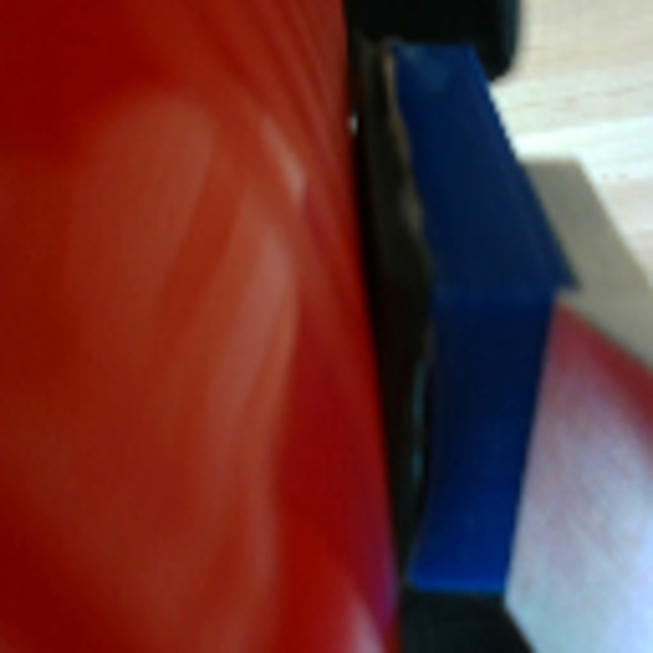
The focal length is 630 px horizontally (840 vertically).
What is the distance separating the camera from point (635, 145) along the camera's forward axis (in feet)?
1.19

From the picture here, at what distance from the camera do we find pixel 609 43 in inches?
12.96

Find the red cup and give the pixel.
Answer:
(181, 334)

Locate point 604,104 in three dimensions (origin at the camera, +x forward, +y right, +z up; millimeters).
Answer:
(349, 152, 91)

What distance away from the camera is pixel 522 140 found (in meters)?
0.37

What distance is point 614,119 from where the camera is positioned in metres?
0.35

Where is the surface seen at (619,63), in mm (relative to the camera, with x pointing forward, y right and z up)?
(335, 154, 103)

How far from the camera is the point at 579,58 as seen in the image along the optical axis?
33.6 cm

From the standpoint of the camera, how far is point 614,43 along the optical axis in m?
0.33

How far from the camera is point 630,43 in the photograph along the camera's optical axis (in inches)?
12.92

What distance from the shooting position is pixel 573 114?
1.165 ft
